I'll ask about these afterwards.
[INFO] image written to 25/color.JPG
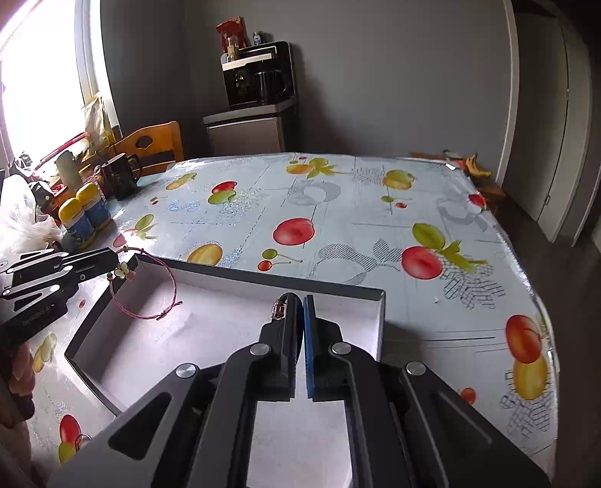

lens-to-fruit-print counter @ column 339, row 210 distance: 340 millimeters
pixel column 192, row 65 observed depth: 1071 millimeters
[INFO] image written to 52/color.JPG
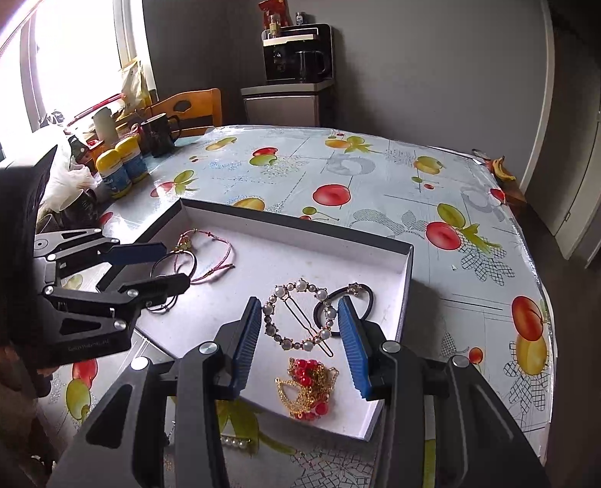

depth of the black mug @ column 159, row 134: 521 millimeters
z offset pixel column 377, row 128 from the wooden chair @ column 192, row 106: 516 millimeters
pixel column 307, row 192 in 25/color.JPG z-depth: 391 millimeters
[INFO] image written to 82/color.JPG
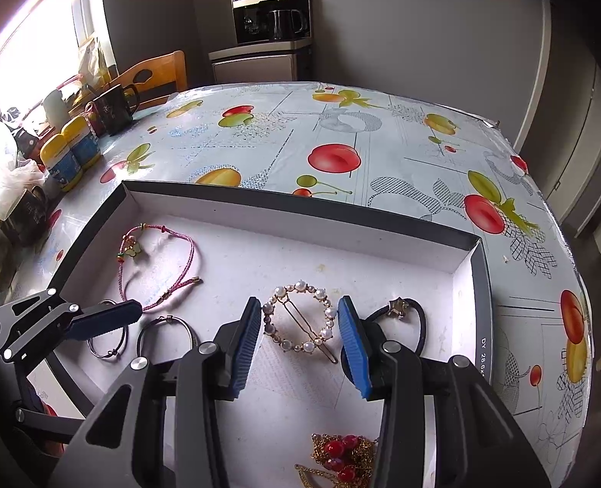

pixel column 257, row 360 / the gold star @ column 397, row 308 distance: 86 millimeters
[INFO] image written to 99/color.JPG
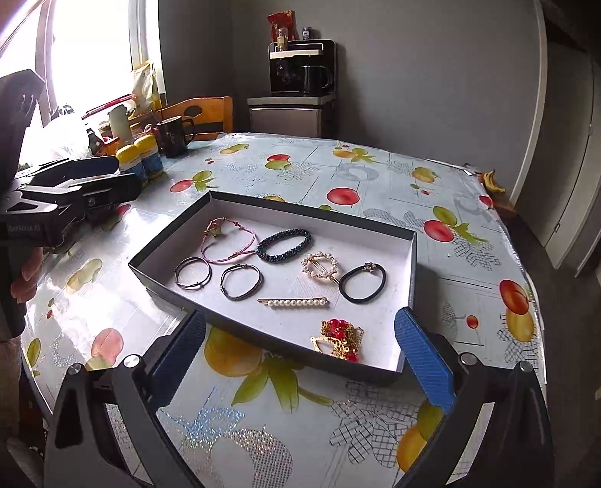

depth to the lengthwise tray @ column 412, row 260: 232 millimeters
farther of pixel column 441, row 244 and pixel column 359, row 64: pixel column 359, row 64
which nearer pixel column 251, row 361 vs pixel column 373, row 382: pixel column 373, row 382
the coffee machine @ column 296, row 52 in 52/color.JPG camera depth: 955 millimeters
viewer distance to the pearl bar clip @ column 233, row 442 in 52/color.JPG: 122 millimeters
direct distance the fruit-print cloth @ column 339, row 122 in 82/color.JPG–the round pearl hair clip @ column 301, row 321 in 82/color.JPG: 267 millimeters
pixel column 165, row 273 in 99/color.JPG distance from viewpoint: 262 millimeters
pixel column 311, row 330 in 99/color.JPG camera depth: 207 millimeters
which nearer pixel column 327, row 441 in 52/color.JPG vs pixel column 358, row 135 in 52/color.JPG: pixel column 327, row 441 in 52/color.JPG
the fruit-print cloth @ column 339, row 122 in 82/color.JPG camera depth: 287 millimeters
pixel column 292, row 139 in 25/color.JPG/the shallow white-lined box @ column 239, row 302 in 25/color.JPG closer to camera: the shallow white-lined box @ column 239, row 302 in 25/color.JPG
